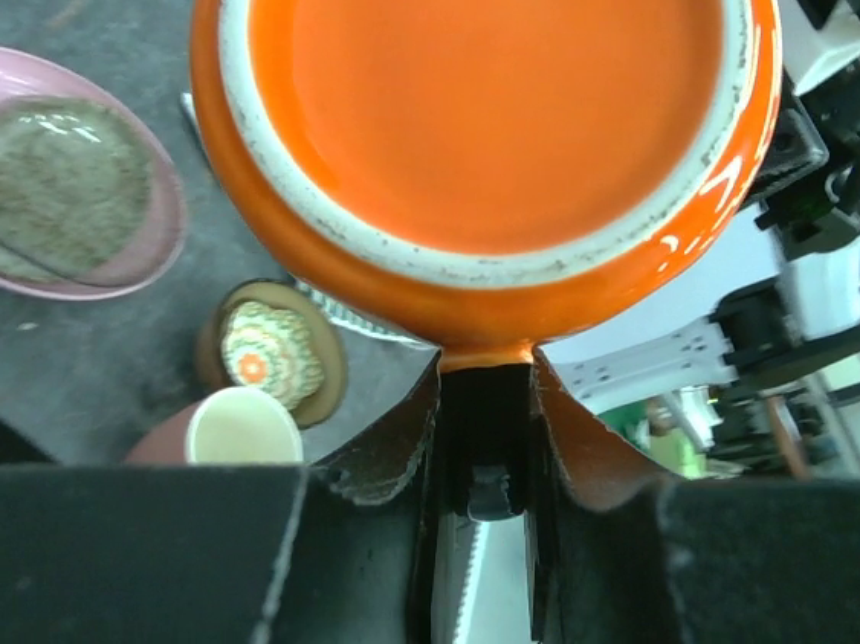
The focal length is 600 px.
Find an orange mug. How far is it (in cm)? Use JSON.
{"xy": [486, 124], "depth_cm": 8.0}
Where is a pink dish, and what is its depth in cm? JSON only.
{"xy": [28, 75], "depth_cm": 44.3}
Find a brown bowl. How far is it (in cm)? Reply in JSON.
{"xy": [272, 293], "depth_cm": 51.1}
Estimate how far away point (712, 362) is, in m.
0.600
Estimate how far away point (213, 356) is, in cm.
43.3
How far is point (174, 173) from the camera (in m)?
0.508
